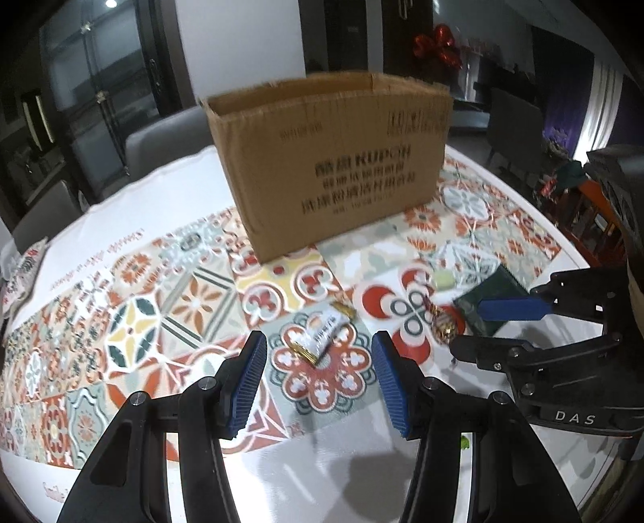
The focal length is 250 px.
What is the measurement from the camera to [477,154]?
77.63 inches

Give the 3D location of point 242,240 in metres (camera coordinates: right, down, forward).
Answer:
(-0.088, -0.038, 0.273)

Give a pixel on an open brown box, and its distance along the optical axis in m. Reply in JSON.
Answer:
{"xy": [334, 161], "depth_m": 0.188}

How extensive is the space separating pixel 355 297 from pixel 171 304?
0.188 metres

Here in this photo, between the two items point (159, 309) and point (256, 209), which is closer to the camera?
point (256, 209)

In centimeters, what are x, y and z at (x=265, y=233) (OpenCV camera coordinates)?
(-4.8, -3.5, 21.6)

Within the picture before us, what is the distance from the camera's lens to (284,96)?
24.3 centimetres

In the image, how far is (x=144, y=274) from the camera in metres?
0.255

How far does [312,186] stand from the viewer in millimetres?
199

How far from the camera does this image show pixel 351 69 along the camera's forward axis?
7.153ft

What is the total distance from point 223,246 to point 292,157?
5.78 inches

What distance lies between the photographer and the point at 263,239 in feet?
0.724

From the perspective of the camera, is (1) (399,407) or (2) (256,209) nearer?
(1) (399,407)

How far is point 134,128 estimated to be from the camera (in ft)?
2.906

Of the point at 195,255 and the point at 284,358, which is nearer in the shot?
the point at 284,358

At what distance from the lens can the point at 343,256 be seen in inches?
9.72

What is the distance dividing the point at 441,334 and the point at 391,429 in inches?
3.53

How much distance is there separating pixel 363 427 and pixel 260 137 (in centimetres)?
21.4
